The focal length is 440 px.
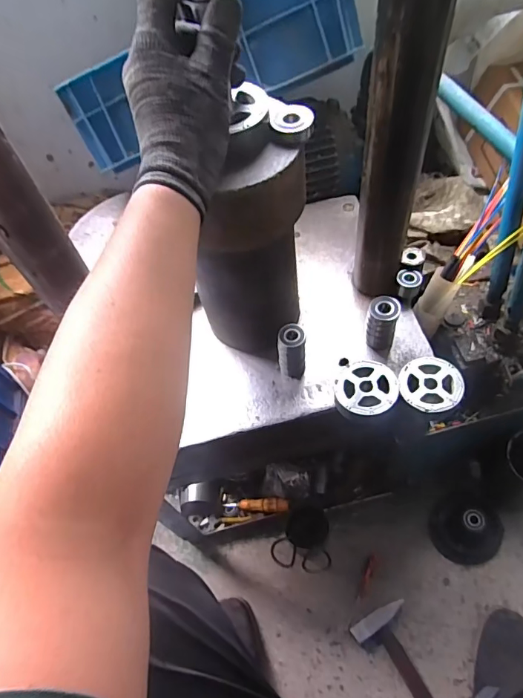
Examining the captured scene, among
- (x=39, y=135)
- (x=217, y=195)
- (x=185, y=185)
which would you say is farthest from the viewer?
(x=39, y=135)

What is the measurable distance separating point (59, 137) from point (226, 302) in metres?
0.741

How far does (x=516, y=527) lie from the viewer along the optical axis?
83.0 centimetres

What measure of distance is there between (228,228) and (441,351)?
428mm

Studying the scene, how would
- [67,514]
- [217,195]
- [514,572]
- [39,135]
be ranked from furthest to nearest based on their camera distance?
[39,135] → [514,572] → [217,195] → [67,514]

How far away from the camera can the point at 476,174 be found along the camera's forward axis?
107.4cm

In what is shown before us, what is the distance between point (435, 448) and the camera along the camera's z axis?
83.8 cm

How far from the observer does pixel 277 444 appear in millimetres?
929

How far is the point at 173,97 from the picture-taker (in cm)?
35.5

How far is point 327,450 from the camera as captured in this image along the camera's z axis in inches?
35.66

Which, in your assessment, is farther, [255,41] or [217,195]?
[255,41]

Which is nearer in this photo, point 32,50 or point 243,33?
point 243,33

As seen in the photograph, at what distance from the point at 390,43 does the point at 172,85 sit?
0.203 meters

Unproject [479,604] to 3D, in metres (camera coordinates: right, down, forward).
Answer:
(0.433, 0.510, 0.779)

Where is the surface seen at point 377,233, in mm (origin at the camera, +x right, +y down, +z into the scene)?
(151, -137, 586)

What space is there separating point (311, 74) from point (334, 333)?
0.387 m

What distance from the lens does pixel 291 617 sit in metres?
0.801

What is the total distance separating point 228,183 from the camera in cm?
42.2

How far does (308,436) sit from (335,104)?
636 millimetres

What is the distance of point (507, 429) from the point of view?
0.786 m

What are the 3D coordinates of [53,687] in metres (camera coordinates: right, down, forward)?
(-0.088, 0.146, 0.175)

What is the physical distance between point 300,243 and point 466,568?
705 millimetres
